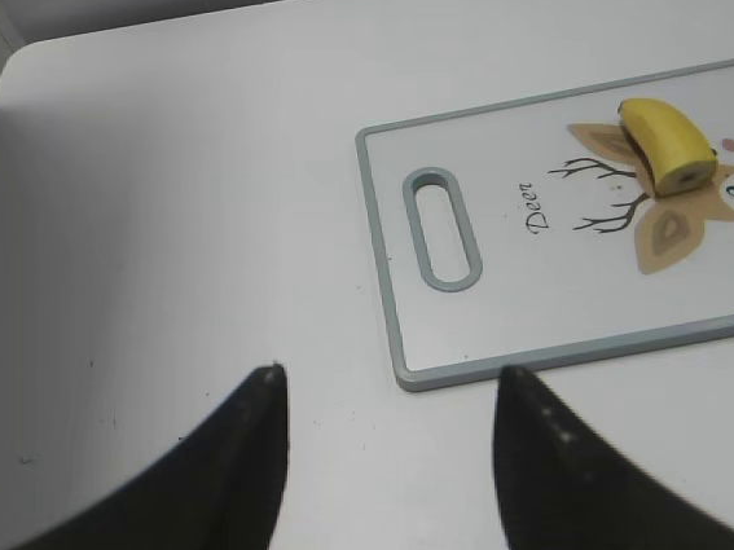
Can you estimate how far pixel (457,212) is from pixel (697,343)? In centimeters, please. 16.4 centimeters
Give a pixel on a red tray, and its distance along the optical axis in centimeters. There isn't a red tray in this view.
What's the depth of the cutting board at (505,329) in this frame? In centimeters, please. 37.2 centimeters
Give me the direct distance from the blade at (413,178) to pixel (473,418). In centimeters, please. No blade in view, so I can't say.
